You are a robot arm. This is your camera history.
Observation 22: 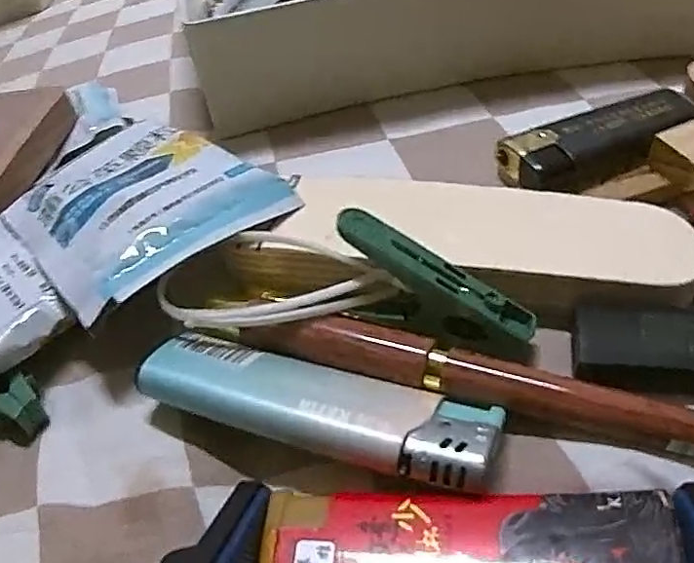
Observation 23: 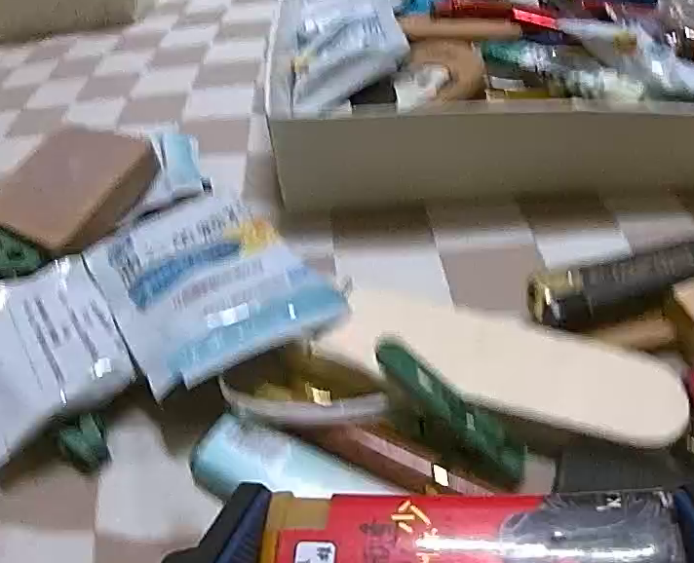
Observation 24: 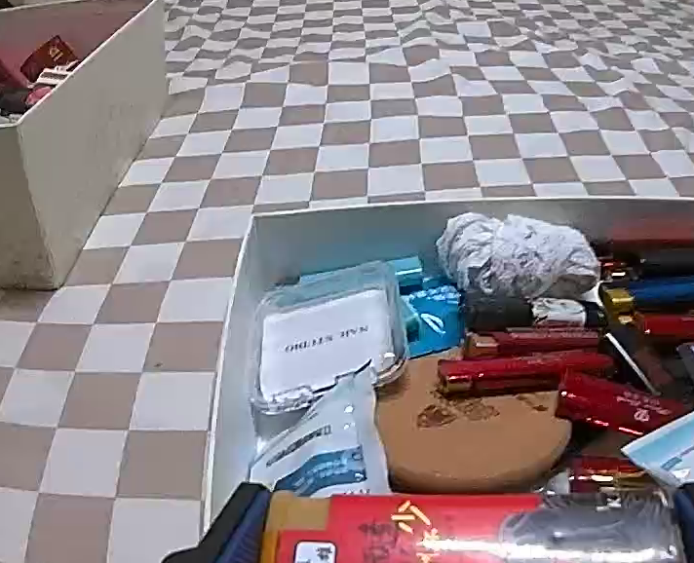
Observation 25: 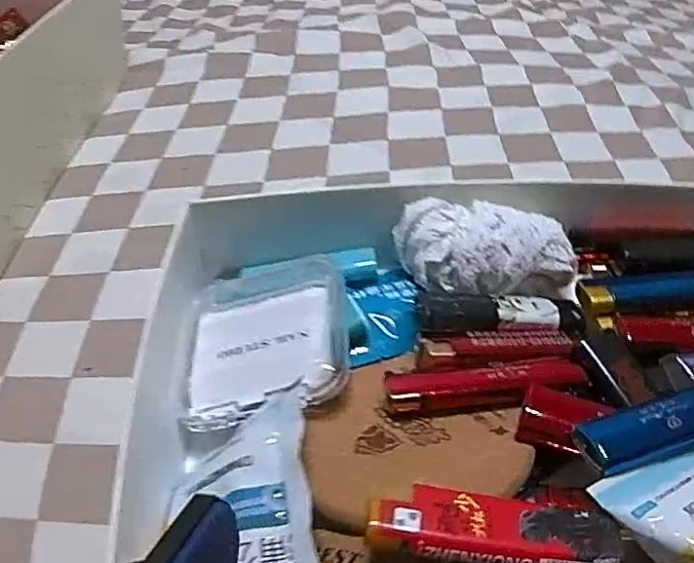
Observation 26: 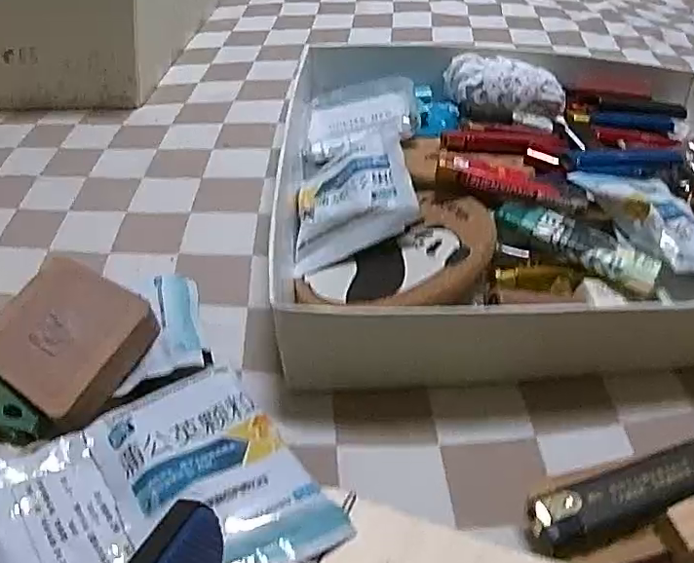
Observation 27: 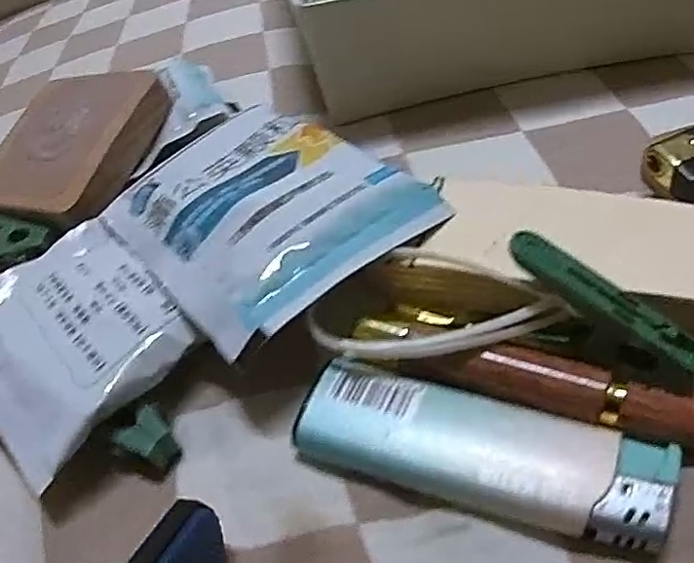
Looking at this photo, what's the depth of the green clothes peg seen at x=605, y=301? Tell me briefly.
It's about 4.6 in away.
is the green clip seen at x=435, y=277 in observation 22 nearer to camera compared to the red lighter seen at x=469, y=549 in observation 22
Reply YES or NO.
NO
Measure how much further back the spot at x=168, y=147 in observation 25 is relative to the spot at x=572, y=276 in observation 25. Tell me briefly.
By about 5.6 in.
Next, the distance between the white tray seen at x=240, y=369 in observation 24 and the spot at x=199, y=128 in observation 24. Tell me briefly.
They're about 12.3 in apart.
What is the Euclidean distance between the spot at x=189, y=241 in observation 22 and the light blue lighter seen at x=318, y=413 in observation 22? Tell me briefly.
Around 2.2 in, point to point.
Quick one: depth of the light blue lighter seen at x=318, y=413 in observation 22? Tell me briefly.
Looks like 4.6 in.
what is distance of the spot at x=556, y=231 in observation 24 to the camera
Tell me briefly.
The camera is 11.9 in from the spot at x=556, y=231 in observation 24.
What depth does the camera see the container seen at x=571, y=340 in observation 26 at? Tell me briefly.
That's 8.8 in.
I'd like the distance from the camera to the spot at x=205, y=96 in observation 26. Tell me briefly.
18.0 in, roughly.
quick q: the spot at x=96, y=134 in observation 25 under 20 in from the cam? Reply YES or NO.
YES
